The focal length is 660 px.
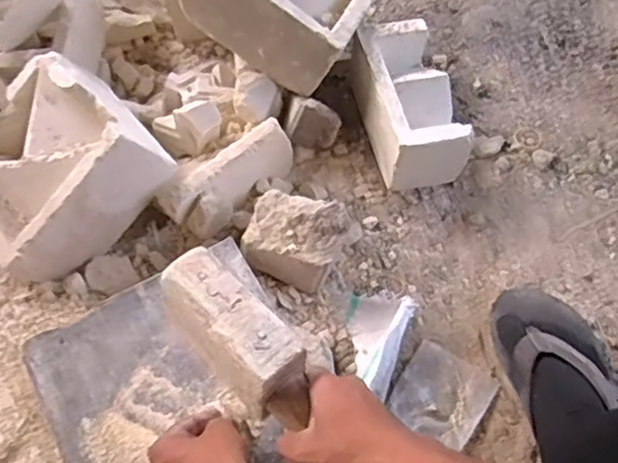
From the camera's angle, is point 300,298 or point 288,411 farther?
point 300,298

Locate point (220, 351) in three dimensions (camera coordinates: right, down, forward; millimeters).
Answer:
(-75, 101, 564)

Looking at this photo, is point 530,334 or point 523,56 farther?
point 523,56

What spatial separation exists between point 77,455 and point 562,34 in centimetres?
88.6

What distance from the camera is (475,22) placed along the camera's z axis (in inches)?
39.32

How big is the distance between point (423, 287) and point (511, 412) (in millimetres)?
177

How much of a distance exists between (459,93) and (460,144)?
17.1 cm

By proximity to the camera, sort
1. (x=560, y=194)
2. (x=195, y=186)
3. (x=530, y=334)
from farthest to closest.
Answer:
(x=560, y=194), (x=195, y=186), (x=530, y=334)

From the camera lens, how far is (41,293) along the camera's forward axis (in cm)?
77.1

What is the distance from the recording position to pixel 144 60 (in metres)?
1.012

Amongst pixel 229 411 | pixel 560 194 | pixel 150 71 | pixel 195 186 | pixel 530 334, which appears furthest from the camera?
pixel 150 71

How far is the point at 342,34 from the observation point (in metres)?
0.833

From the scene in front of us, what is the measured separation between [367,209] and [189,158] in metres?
0.240

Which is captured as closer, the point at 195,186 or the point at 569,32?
the point at 195,186

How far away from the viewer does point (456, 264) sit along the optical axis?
0.818m

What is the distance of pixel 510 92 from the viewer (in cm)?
94.4

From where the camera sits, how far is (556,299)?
0.782 meters

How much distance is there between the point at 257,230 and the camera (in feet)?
2.459

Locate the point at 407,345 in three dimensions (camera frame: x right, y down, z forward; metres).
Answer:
(0.114, 0.132, 0.760)

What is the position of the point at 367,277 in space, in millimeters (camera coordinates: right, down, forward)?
(72, 56, 805)

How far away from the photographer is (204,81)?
2.992 feet

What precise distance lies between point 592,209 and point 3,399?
720mm

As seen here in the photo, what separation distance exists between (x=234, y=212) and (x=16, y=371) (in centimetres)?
29.7
